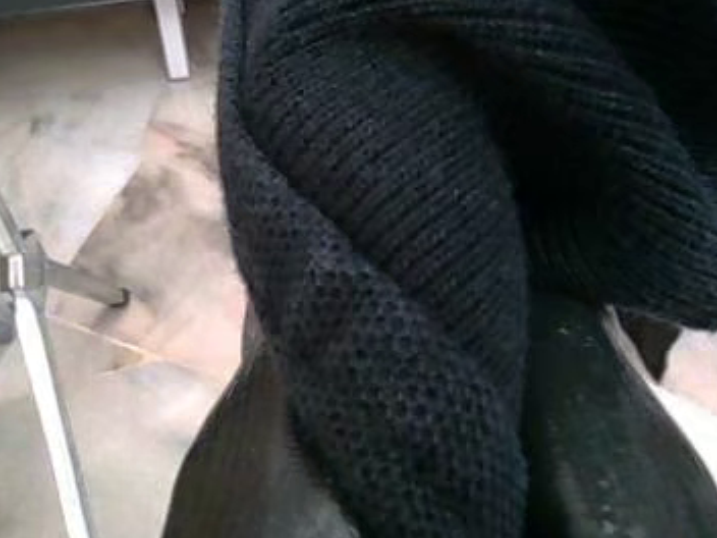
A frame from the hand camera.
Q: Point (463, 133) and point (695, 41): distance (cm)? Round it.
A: ~2cm
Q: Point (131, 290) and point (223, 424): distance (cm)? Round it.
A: ~110cm
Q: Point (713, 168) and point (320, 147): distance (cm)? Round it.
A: ~3cm
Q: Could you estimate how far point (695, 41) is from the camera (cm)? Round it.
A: ~7cm
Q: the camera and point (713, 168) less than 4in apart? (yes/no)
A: Yes
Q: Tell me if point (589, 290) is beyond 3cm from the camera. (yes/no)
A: Yes
